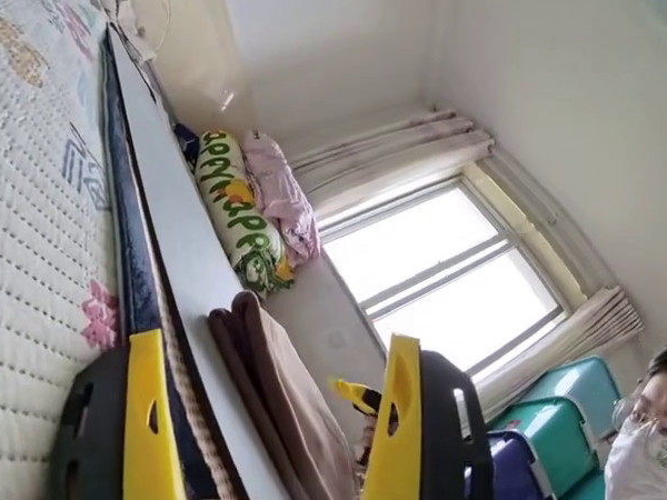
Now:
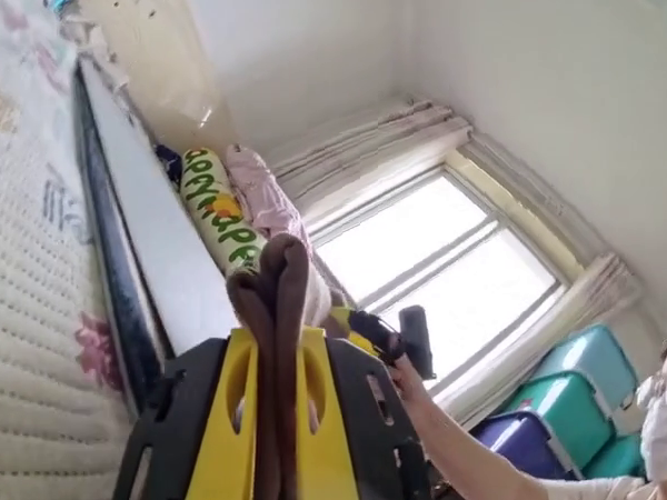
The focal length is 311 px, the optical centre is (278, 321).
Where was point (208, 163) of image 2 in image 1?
[225, 147]
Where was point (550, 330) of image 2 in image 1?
[547, 355]
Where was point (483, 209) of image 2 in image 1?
[494, 225]
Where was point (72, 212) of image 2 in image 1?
[91, 176]
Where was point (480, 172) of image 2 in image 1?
[496, 188]
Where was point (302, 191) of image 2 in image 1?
[317, 186]
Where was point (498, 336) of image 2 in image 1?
[494, 353]
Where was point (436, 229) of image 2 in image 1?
[445, 239]
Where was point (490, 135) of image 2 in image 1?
[510, 151]
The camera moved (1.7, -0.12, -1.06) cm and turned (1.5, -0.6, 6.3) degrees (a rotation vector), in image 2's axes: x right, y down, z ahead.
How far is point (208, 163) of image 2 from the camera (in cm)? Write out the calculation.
Same point in image 1: (225, 147)
Lens distortion: too large to triangulate
Depth by eye ~ 214.9 cm
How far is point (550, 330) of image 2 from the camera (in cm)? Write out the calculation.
Same point in image 1: (547, 355)
Lens distortion: too large to triangulate
Depth by eye ~ 173.8 cm
